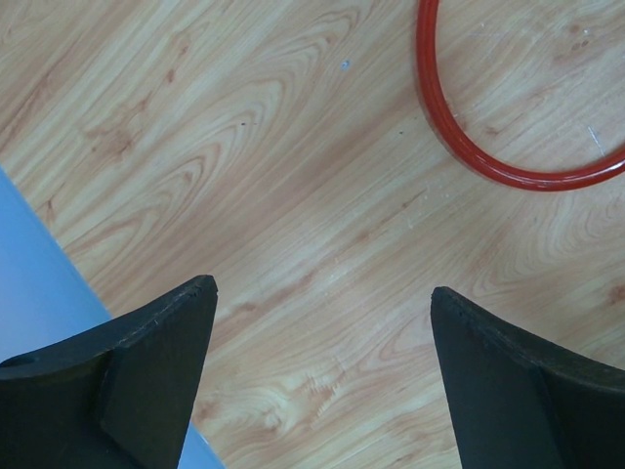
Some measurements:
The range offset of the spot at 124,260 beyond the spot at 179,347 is 247 millimetres.
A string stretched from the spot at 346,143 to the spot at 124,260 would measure 212 millimetres.
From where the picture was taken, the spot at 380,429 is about 334 millimetres away.
